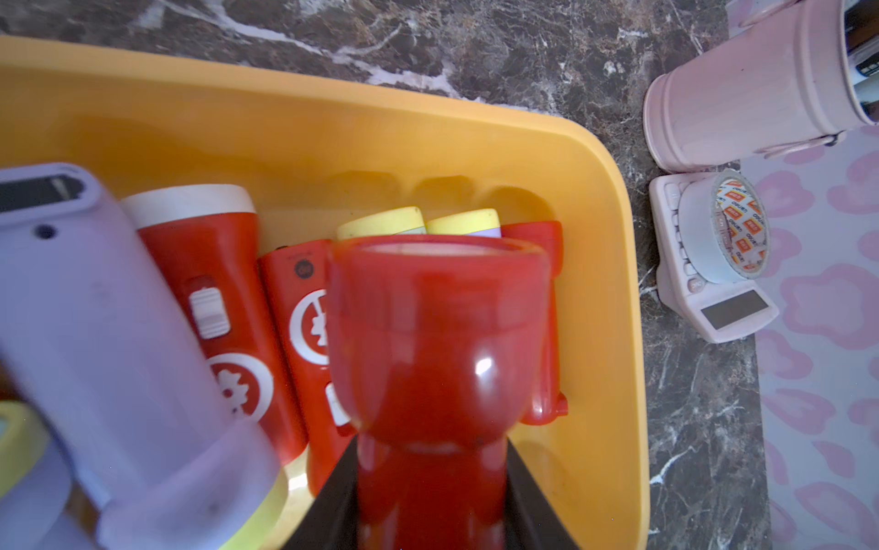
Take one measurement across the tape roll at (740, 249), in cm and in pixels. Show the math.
True span ~ 8.8 cm
Edge pixels: (716, 173), (731, 282)
Span in pixels = sqrt((731 - 716)**2 + (282 - 173)**2) = 110 px
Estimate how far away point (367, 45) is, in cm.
18.5
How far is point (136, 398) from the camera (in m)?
0.090
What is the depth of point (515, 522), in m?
0.060
